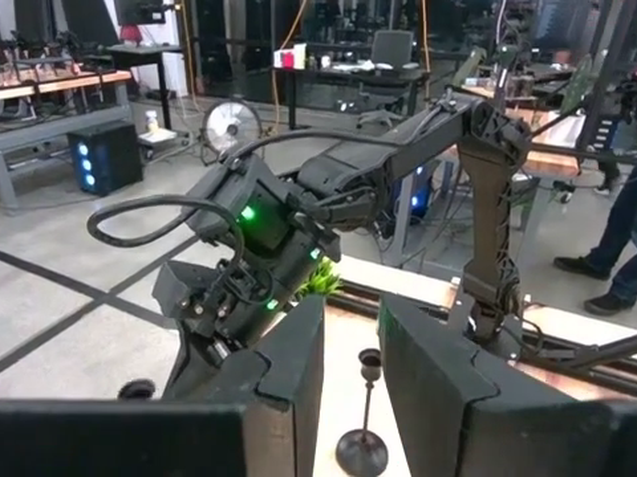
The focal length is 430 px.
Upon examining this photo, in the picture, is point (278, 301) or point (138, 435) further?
point (278, 301)

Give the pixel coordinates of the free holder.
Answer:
(370,370)

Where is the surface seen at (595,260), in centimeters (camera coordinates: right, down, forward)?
(165.2, 13.2, 256.3)

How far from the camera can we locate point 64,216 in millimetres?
3142

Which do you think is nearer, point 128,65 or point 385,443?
point 385,443

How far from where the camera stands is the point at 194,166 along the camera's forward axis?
4.152 m

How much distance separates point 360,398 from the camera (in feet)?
2.193

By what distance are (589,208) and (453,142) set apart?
362.1 cm

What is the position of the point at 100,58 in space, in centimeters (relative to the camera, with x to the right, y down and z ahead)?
(-177.5, -146.1, 346.5)

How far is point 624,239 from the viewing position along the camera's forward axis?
7.912ft

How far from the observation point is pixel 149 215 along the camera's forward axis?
3.232 meters

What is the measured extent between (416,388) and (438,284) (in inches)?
36.14

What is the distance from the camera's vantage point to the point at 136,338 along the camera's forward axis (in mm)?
2055

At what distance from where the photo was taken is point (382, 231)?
275.0cm

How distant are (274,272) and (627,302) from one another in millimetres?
2580

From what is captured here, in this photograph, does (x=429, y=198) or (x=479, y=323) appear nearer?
(x=479, y=323)

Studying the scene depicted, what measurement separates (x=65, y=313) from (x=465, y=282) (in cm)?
210.4

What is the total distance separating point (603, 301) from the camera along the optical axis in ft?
7.650
